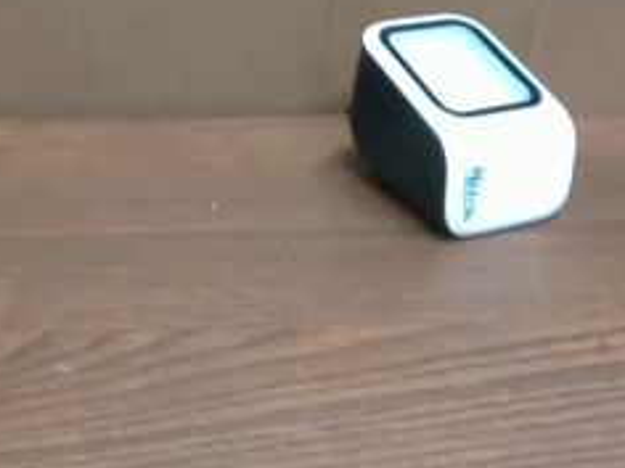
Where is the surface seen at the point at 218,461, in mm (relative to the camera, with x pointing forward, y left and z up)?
(336, 37, -89)

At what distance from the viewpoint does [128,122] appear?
607 mm

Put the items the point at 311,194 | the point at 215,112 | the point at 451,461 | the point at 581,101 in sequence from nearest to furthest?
the point at 451,461 < the point at 311,194 < the point at 215,112 < the point at 581,101

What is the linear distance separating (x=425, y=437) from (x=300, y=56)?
343 millimetres

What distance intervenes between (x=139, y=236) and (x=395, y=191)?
6.54 inches

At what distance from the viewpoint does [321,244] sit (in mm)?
486

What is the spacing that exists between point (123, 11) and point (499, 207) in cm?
28.2

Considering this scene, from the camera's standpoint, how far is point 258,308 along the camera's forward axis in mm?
428

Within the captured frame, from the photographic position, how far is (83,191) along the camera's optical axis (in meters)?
0.513

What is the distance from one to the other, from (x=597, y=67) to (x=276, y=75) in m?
0.236

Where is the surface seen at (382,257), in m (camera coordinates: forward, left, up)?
(0.481, -0.035, -0.013)

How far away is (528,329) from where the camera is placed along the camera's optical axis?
44.0 cm

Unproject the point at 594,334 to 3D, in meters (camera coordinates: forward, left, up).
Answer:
(0.442, -0.129, -0.048)

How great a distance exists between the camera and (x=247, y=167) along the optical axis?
1.836 ft

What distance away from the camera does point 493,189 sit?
49.9cm

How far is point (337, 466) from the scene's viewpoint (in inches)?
13.51

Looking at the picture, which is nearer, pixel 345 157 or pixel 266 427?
pixel 266 427

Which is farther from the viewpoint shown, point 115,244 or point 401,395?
point 115,244

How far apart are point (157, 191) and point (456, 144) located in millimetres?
175

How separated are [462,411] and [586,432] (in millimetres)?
49

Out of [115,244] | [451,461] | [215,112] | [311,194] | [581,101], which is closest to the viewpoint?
[451,461]

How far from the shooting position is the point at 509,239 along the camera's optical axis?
0.514 meters

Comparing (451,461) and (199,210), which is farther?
(199,210)
